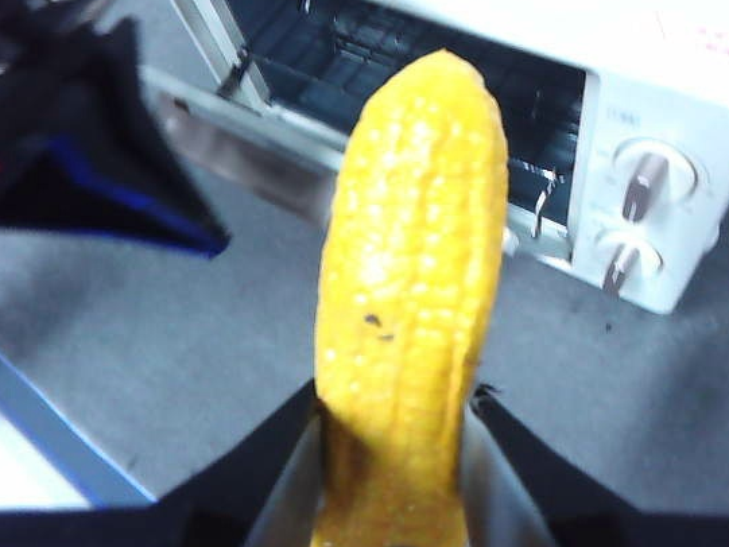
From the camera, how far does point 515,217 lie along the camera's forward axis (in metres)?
0.384

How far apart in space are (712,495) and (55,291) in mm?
492

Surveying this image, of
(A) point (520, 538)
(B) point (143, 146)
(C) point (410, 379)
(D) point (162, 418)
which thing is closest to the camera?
(A) point (520, 538)

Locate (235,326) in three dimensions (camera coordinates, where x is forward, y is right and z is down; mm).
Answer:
(459, -96, 40)

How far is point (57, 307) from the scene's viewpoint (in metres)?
0.500

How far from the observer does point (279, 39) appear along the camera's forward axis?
46.7cm

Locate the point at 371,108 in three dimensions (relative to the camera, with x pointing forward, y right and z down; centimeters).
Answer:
(10.8, 0.1, -2.9)

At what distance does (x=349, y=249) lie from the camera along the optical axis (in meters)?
0.107

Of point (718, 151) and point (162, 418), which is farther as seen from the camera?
point (162, 418)

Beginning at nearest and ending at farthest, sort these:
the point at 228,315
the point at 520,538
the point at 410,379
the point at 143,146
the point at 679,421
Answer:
the point at 520,538 < the point at 410,379 < the point at 143,146 < the point at 679,421 < the point at 228,315

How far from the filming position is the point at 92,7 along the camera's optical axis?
0.223m

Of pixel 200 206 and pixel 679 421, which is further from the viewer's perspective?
pixel 679 421

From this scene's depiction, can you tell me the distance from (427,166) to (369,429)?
0.048 meters

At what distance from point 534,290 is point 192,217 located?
0.263 m

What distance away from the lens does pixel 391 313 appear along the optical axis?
0.344ft

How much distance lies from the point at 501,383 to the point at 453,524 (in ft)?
0.951

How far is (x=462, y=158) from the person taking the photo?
3.97 inches

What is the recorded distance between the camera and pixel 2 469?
44.5 centimetres

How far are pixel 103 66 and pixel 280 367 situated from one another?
0.258 m

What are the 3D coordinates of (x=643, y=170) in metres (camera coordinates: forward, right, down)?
(0.252, 0.117, -0.043)

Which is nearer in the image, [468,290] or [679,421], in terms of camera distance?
[468,290]

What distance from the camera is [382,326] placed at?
0.347ft

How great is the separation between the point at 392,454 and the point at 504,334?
1.033ft
